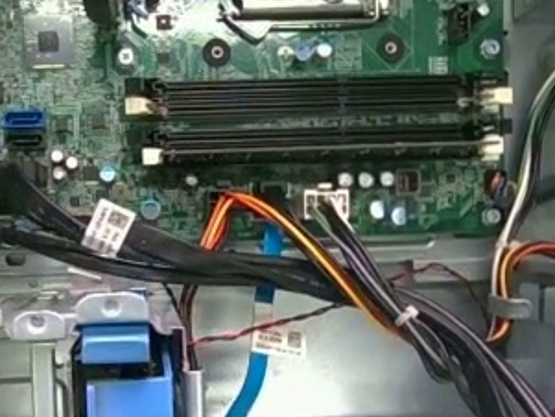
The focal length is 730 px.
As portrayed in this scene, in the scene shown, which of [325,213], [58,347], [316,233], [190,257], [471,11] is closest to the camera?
[58,347]

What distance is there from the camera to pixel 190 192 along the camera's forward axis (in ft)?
1.035

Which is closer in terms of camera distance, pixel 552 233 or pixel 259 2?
pixel 259 2

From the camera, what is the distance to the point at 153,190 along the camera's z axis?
0.314m

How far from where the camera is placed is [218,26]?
0.324m

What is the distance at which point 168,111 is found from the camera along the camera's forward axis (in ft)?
1.017

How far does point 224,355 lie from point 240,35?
14.2 centimetres

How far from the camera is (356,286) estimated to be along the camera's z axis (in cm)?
27.2

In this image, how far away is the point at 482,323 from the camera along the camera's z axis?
34.8cm

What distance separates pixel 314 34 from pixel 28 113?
12.7 cm

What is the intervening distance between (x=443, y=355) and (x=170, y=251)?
106 mm

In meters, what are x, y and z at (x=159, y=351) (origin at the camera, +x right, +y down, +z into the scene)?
(-0.030, 0.037, 0.185)

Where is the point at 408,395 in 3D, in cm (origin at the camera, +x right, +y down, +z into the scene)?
(6.1, 8.9, 35.2)

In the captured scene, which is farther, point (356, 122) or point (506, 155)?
point (506, 155)

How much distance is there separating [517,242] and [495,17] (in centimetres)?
10.0

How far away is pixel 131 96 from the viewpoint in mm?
296

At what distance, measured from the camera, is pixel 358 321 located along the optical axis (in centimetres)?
34.9

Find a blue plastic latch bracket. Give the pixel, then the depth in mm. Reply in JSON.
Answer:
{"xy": [126, 403], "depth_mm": 173}
